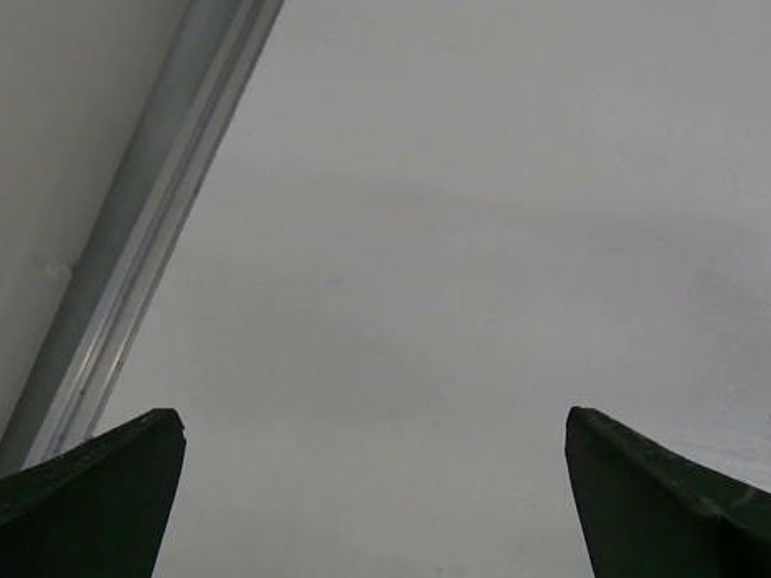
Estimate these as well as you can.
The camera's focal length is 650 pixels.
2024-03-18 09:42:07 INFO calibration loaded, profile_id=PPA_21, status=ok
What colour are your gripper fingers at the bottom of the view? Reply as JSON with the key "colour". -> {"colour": "black"}
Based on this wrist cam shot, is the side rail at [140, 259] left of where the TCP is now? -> Yes.
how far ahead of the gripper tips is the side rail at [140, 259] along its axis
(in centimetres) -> 22.7 centimetres.
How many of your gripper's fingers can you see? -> Two gripper fingers are visible.
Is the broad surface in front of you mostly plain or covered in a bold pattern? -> Mostly plain, with faint smudges
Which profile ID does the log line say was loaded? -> PPA_21
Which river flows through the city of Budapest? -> The Danube
